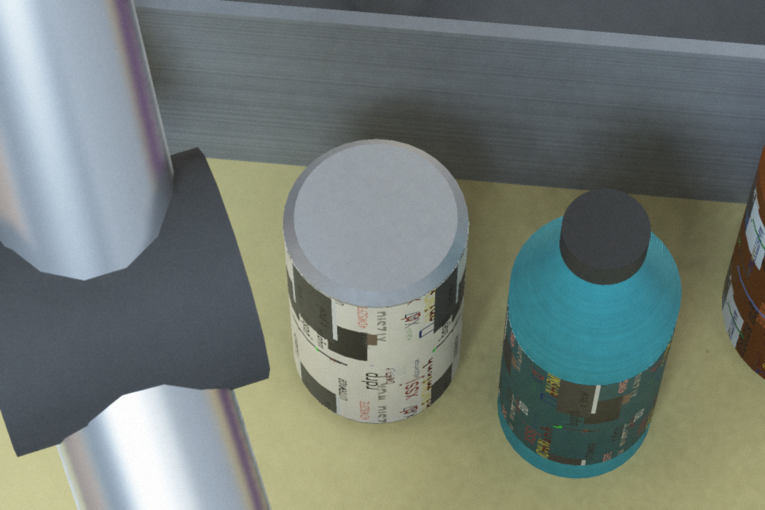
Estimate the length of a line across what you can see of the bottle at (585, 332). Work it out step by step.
Actual size: about 5.9 cm
Endpoints: (505, 323), (670, 343)
Apparent size = sqrt((670 - 505)^2 + (343 - 323)^2) = 166 px
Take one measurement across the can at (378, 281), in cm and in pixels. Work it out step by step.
Actual size: about 6.4 cm
Endpoints: (288, 281), (464, 281)
Apparent size = 464 - 288 = 176 px
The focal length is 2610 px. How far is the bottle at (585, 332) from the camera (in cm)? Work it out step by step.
Depth = focal length * actual size / apparent size = 2610 * 5.9 / 166 = 92.8 cm
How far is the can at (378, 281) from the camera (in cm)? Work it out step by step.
Depth = focal length * actual size / apparent size = 2610 * 6.4 / 176 = 94.9 cm
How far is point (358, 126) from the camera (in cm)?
103.0
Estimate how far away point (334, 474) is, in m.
1.011
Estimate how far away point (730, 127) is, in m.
1.001
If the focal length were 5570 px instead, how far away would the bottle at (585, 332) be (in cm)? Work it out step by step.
Depth = focal length * actual size / apparent size = 5570 * 5.9 / 166 = 198.0 cm
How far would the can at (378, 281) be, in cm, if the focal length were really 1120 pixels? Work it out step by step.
Depth = focal length * actual size / apparent size = 1120 * 6.4 / 176 = 40.7 cm
